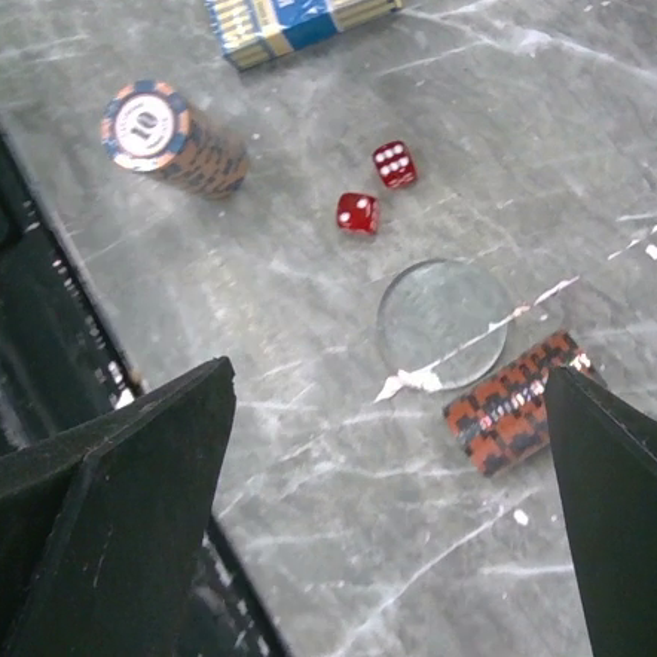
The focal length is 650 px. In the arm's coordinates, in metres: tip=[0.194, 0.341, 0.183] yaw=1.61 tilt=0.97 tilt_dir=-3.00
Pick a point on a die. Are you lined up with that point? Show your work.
Die: at (393, 159)
Going straight down, the gripper lands at: (450, 365)
Gap right in the picture ≈ -0.026 m
Gap up in the picture ≈ 0.098 m
Picture right, in the arm's axes = (cos(yaw), sin(yaw)) = (cos(1.61), sin(1.61)) = (-0.039, 0.999)
Picture up, in the arm's axes = (-sin(yaw), cos(yaw)) = (-0.999, -0.039)
Move = gap right × picture right + gap up × picture up = -0.026 × (-0.039, 0.999) + 0.098 × (-0.999, -0.039) = (-0.097, -0.030) m
New position = tip + move = (0.194, 0.341) + (-0.097, -0.030) = (0.097, 0.311) m
Distance to move = √((-0.097)² + (-0.030)²) = 0.102 m
Lined up (within 0.02 m)? 0.102 ≥ 0.02, so no
